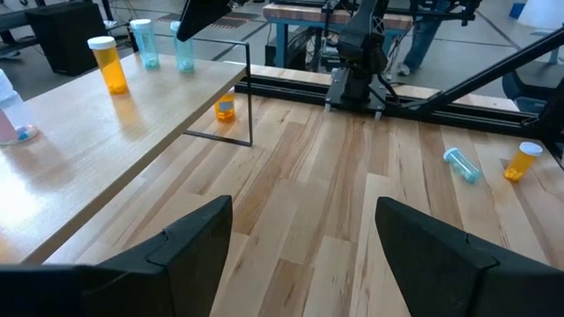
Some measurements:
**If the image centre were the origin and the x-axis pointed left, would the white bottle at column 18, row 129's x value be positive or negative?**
Positive

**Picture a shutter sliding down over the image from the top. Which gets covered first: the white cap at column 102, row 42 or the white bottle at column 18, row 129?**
The white cap

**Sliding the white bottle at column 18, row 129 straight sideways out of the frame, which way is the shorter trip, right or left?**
Left

